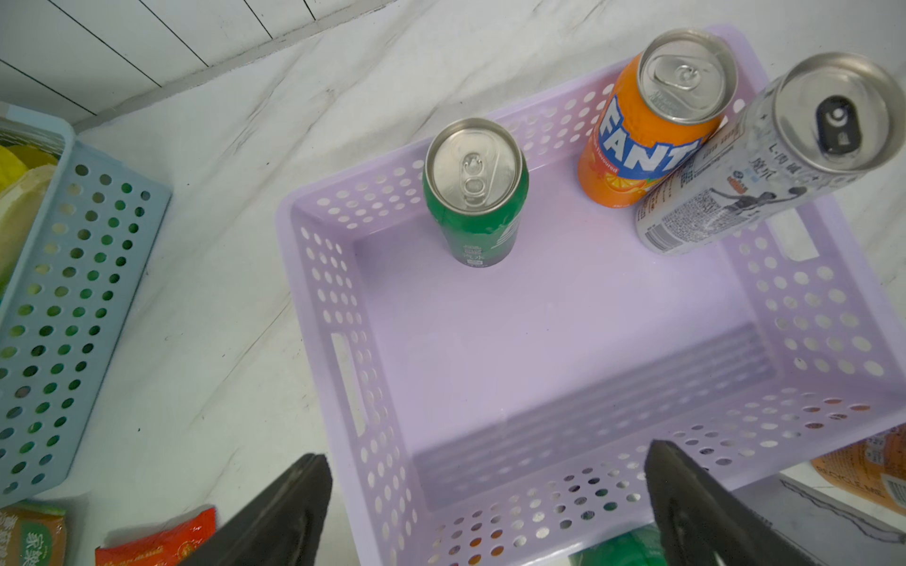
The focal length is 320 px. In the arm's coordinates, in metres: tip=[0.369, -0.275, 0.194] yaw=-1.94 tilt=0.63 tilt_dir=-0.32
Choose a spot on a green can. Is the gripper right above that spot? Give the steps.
Green can: pixel (473, 195)
Going straight down, the gripper lands at: (475, 383)
Offset right in the image ≈ 0.001 m
Offset up in the image ≈ 0.105 m
Image right, in the arm's axes = (cos(yaw), sin(yaw)) = (cos(-1.94), sin(-1.94)) = (-0.361, -0.933)
Image up, in the arm's axes = (-sin(yaw), cos(yaw)) = (0.933, -0.361)
Move = offset right * image right + offset up * image up = 0.001 * (-0.361, -0.933) + 0.105 * (0.933, -0.361) = (0.098, -0.039) m
New position = tip + move = (0.369, -0.275) + (0.098, -0.039) = (0.467, -0.314) m
Distance to move = sqrt(0.098^2 + (-0.039)^2) = 0.105 m
Lined up (within 0.02 m)? 0.105 >= 0.02, so no
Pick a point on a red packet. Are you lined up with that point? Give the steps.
Red packet: pixel (157, 541)
Going straight down, the gripper lands at: (475, 383)
Offset right in the image ≈ -0.259 m
Offset up in the image ≈ -0.115 m
Image right, in the arm's axes = (cos(yaw), sin(yaw)) = (cos(-1.94), sin(-1.94)) = (-0.361, -0.933)
Image up, in the arm's axes = (-sin(yaw), cos(yaw)) = (0.933, -0.361)
Move = offset right * image right + offset up * image up = -0.259 * (-0.361, -0.933) + (-0.115) * (0.933, -0.361) = (-0.014, 0.283) m
New position = tip + move = (0.369, -0.275) + (-0.014, 0.283) = (0.355, 0.008) m
Distance to move = sqrt((-0.014)^2 + 0.283^2) = 0.283 m
Lined up (within 0.02 m)? 0.283 >= 0.02, so no
